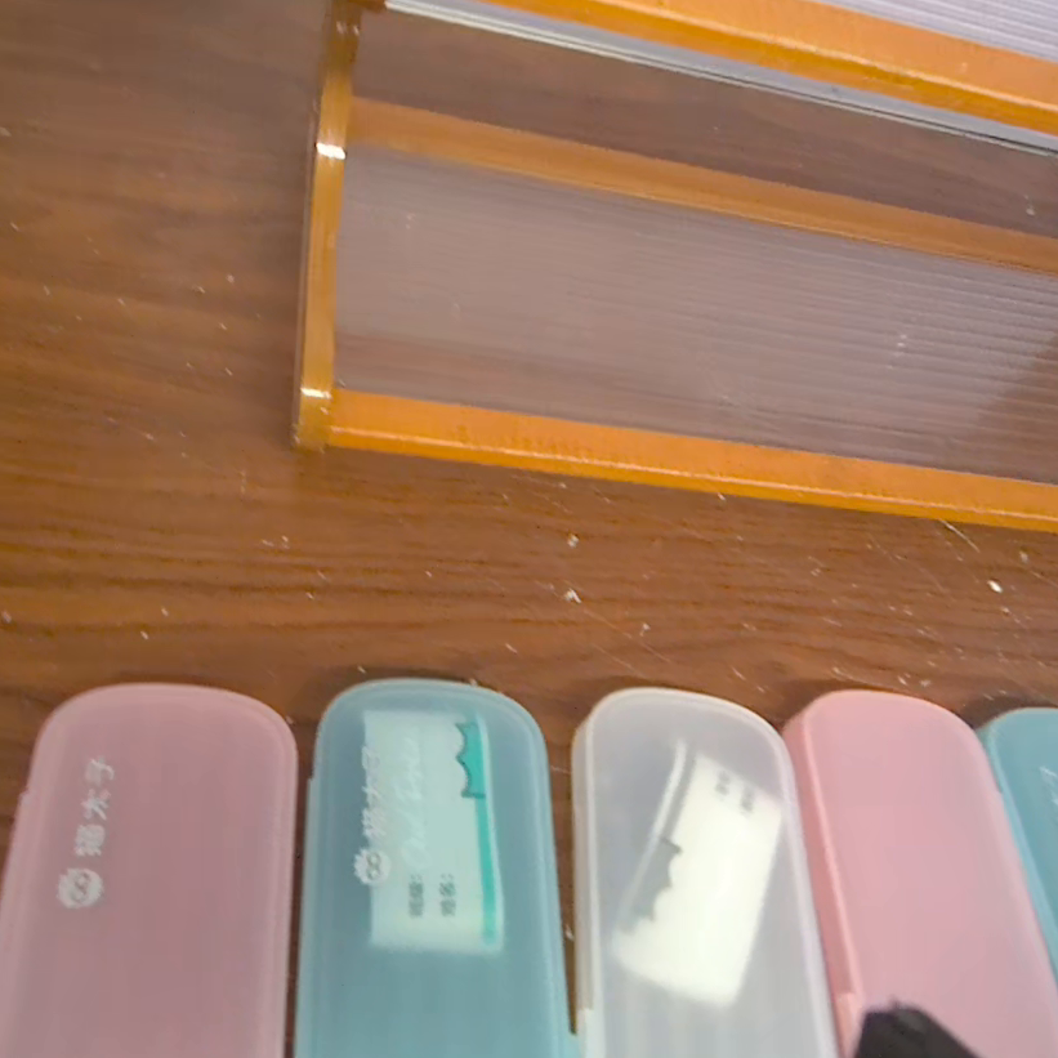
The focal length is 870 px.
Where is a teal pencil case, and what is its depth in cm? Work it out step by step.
Position in the image: (433, 1049)
Endpoints: (298, 960), (563, 960)
Apparent size = 563 - 298 = 265 px
True size ~ 7.5 cm
Distance from the camera = focal length * true size / apparent size = 870 * 7.5 / 265 = 24.6 cm
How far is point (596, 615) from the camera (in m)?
0.33
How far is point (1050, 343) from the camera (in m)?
0.46
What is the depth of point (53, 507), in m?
0.30
